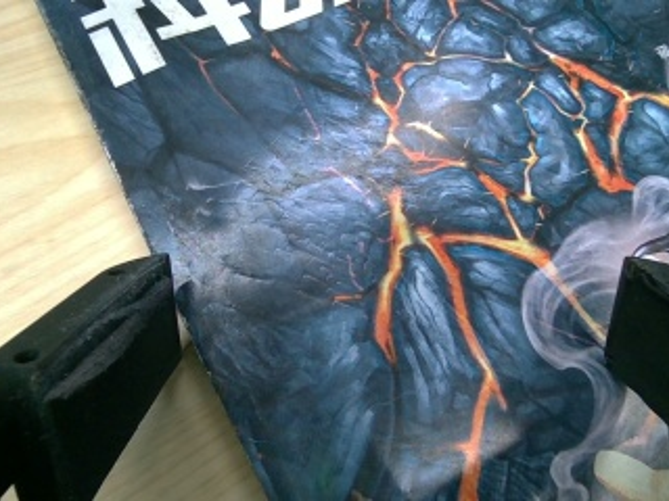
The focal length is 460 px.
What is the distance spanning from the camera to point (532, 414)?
8.7 cm

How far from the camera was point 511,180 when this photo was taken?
10.6 centimetres

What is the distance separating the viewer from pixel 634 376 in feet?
0.261

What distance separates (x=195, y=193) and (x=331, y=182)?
0.101 feet

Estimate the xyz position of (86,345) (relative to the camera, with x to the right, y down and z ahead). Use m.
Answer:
(-0.034, 0.013, 0.063)

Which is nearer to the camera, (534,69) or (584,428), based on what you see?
(584,428)

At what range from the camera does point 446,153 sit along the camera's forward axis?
4.30 inches

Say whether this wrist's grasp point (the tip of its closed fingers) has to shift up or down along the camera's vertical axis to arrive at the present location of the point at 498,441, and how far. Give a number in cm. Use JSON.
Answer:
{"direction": "down", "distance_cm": 2.9}

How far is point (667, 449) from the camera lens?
0.083m

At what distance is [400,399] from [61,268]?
8.4cm

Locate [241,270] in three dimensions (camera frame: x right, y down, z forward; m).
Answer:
(-0.020, 0.004, 0.097)

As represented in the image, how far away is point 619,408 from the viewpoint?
0.285ft

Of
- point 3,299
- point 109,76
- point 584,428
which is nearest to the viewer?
point 584,428

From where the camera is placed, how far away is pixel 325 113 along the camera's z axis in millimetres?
115

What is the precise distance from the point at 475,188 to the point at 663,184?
0.047 m

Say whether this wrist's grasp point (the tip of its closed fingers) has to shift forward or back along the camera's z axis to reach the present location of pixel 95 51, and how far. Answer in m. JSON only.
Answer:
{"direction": "forward", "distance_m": 0.020}

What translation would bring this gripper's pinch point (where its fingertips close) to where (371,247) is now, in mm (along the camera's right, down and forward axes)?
(-6, -8, -14)

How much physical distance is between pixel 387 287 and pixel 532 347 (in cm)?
3.2

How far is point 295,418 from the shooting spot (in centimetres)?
8.5

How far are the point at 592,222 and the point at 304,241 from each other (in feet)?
0.219

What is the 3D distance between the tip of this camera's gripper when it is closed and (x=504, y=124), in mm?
50

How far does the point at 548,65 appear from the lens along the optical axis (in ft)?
0.407

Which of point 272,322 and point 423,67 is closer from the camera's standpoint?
point 272,322

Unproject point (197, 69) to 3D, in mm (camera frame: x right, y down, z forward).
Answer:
(-35, -47, 119)

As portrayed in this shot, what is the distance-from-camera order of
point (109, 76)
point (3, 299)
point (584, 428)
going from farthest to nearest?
point (109, 76) > point (3, 299) > point (584, 428)
